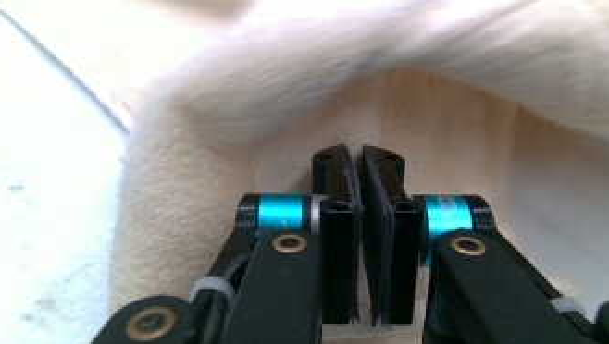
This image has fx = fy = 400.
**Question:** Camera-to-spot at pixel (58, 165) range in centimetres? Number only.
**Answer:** 17.4

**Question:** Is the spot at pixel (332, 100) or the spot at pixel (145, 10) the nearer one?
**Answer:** spot at pixel (332, 100)

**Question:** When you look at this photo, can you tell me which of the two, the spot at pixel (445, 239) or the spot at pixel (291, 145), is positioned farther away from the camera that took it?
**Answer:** spot at pixel (291, 145)

